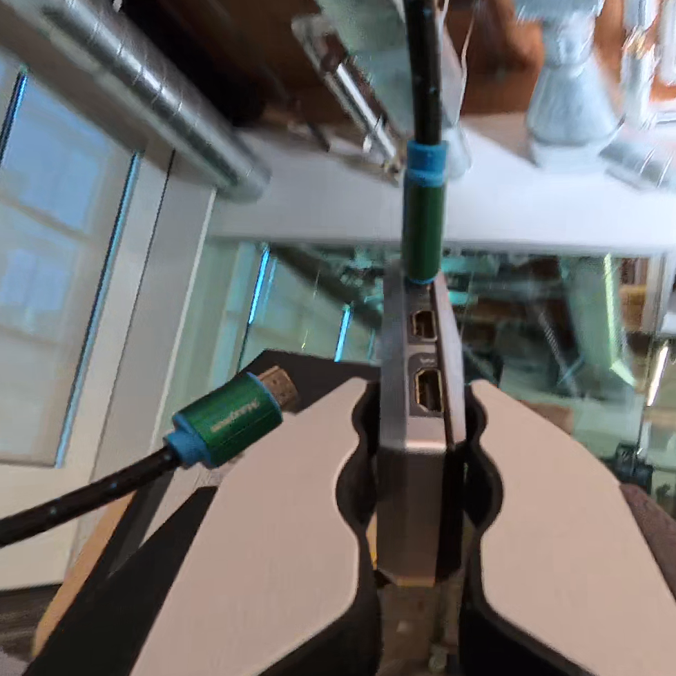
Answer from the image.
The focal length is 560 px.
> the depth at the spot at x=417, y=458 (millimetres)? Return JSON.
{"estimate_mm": 100}
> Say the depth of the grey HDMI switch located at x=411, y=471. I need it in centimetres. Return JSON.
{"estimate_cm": 10.2}
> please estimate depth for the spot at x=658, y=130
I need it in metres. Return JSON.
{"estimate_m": 2.681}
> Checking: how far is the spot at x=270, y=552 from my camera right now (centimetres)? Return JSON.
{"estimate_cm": 8.0}
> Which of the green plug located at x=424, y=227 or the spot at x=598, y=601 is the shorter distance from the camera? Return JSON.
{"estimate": "spot at x=598, y=601"}
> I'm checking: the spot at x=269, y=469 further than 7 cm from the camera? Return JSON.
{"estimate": true}
